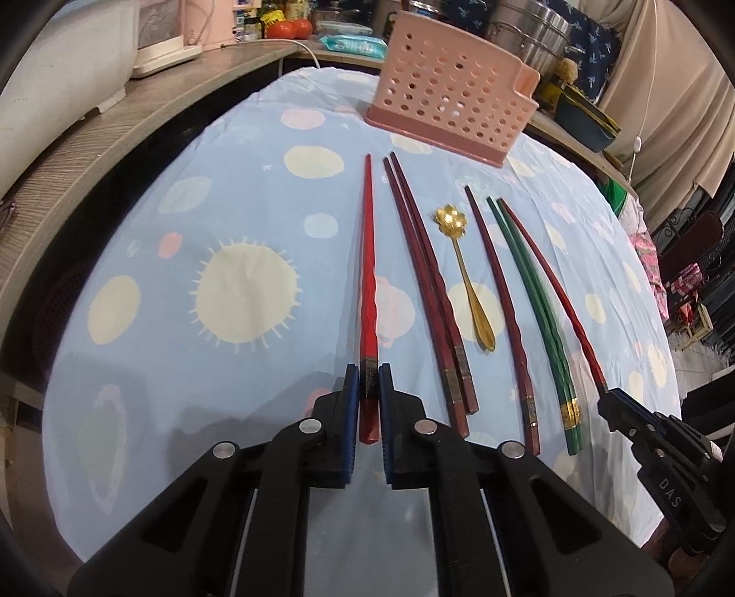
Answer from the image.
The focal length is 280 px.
What is the direct line distance between the gold spoon at (464,271) and the worktop at (183,275)?
1) 187 millimeters
2) 279 millimeters
1
So is point (564,151) further from the camera than 400 millimeters, would you say?
1) Yes
2) No
1
Give the depth of the worktop at (183,275) relative to the camera.
1) 296 millimeters
2) 206 millimeters
3) 143 millimeters
4) 100 millimeters
3
How far apart, point to point, are point (147,228) and point (171,330)?
1) 20 millimeters
2) 42 millimeters
3) 91 millimeters
3
Compute the depth of point (394,314) in camera coordinates.
1) 163 millimeters
2) 345 millimeters
1
Compute the depth of the gold spoon at (464,271) in camera coordinates.
1) 50 millimeters
2) 26 millimeters
3) 99 millimeters
4) 194 millimeters
4
